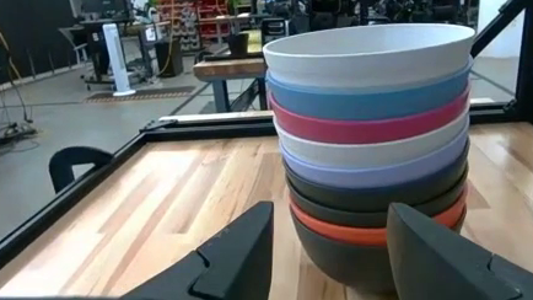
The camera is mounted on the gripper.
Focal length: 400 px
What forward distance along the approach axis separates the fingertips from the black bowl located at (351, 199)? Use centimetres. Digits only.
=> 15.0
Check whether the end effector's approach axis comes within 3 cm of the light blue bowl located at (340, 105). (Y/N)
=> Y
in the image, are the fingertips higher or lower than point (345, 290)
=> higher
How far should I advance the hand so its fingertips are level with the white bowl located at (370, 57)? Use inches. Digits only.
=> 5.5
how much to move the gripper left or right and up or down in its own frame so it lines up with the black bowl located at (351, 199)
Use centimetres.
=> 2.4 right, then 6.8 down
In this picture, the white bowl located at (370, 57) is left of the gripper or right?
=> right
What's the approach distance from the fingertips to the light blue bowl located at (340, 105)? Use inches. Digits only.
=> 5.7
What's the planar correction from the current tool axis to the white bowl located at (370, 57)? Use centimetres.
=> 2.9 right, then 2.9 up
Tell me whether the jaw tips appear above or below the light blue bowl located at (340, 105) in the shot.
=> below
